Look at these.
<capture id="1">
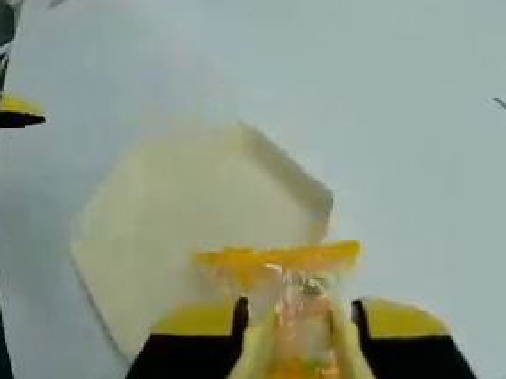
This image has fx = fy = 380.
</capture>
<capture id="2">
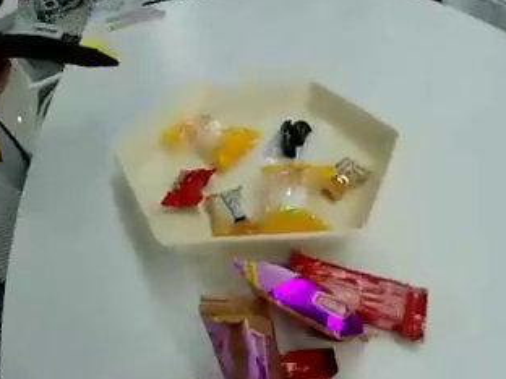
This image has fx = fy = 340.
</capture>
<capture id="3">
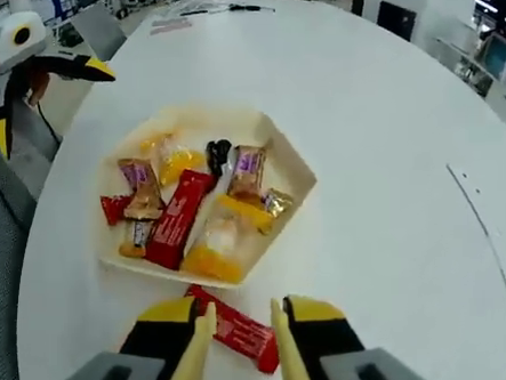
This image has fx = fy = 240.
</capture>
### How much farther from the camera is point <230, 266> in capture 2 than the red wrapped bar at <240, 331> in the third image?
66mm

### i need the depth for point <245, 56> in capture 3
459mm

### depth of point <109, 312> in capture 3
156mm

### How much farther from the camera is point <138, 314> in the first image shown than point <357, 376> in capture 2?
127mm

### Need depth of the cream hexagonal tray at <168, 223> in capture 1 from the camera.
324mm

